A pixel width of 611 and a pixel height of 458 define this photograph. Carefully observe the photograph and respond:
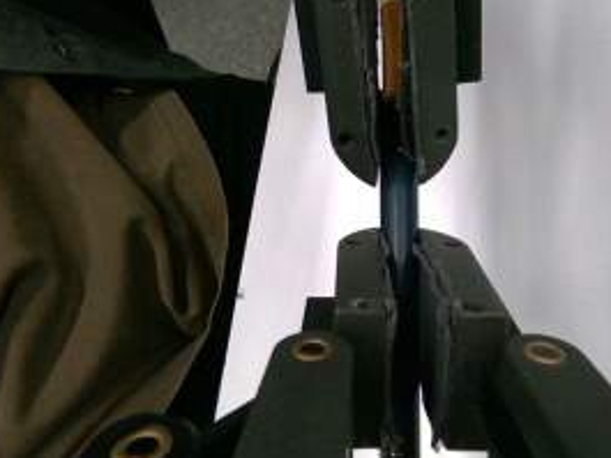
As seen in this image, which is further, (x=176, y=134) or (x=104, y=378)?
(x=176, y=134)

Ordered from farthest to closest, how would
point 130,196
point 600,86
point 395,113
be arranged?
point 130,196, point 600,86, point 395,113

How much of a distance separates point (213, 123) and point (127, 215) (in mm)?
87

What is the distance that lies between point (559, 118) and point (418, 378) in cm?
15.1

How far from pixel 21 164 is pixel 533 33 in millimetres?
273

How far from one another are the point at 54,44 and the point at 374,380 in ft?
1.049

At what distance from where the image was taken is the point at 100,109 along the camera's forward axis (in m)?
0.357

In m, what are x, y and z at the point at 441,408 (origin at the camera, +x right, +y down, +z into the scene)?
(0.021, 0.028, 0.076)

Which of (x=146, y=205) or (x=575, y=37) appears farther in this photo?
(x=146, y=205)

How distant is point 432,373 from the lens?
0.081m

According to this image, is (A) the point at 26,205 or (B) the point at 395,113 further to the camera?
(A) the point at 26,205

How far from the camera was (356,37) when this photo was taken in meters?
0.084

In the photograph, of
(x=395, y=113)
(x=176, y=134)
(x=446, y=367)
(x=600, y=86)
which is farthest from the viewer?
(x=176, y=134)

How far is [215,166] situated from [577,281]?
222 mm

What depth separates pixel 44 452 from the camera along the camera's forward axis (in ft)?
0.895

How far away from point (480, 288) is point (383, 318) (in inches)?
0.64

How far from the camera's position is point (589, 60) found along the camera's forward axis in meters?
0.199

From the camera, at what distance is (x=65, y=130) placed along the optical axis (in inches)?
12.33

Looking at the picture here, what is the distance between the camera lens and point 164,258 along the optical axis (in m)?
0.307

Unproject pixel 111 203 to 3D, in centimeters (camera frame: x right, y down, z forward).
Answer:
(-11.3, -1.5, 30.5)

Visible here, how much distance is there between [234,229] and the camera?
32.3cm

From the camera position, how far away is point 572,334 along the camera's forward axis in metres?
0.163

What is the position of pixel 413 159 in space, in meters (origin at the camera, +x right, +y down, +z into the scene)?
(0.022, -0.014, 0.100)
